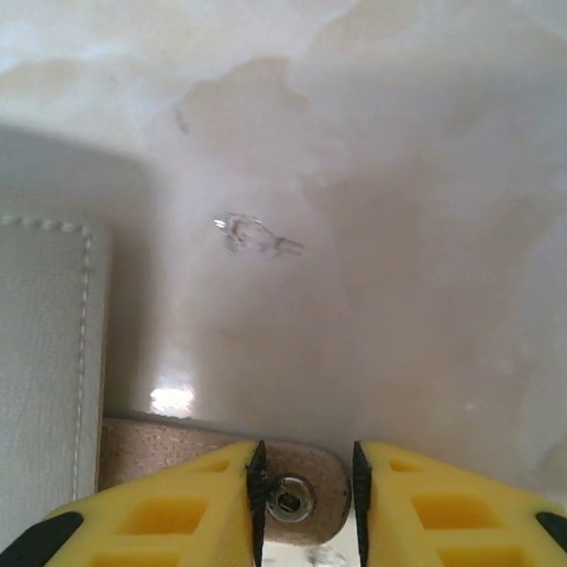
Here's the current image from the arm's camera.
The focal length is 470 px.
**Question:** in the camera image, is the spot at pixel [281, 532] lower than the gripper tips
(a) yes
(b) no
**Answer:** (a) yes

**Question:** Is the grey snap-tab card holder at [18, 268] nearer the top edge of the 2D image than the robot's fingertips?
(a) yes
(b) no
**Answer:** (a) yes

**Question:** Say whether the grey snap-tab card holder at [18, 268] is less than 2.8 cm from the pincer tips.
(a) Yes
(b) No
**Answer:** (b) No

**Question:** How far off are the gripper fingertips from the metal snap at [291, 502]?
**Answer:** 0.4 in

